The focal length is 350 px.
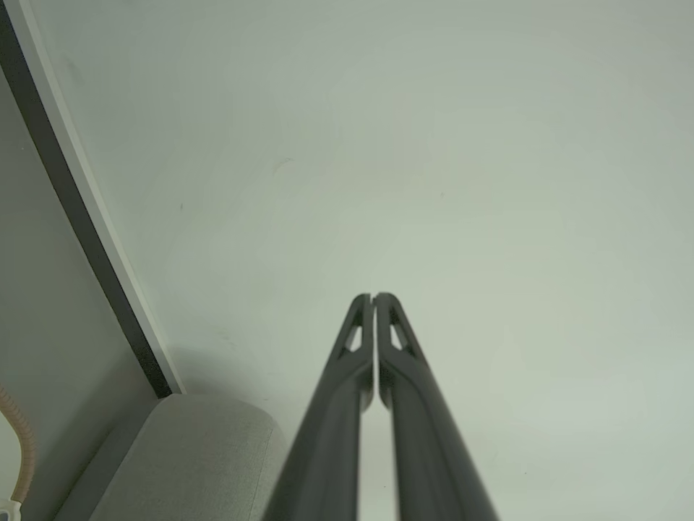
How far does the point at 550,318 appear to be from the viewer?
0.655 meters

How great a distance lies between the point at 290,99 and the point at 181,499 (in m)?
0.604

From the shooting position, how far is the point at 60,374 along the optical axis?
1.900 feet

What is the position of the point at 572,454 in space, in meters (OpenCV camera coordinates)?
(0.617, 0.533, 0.888)

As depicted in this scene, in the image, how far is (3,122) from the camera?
0.493m

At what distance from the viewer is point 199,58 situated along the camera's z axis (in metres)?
0.469

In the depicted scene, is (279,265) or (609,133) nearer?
(609,133)

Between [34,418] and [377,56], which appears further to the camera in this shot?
[34,418]

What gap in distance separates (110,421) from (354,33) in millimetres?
806

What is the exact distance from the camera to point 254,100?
1.612ft

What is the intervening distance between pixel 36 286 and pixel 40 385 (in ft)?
0.508

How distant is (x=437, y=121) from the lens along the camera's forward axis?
49.0cm

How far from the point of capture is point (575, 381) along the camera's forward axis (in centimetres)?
73.8

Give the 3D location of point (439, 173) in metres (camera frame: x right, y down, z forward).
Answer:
(0.139, -0.131, 0.527)

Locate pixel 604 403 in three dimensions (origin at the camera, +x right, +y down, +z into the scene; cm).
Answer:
(61.1, 33.9, 77.0)

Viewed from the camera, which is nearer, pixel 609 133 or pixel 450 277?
pixel 609 133

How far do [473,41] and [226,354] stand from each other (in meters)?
0.713

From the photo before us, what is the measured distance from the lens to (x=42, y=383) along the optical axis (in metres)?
0.545

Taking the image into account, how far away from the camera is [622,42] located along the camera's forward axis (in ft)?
1.391

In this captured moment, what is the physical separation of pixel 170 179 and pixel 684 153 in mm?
781

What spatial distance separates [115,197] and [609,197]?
0.790 meters
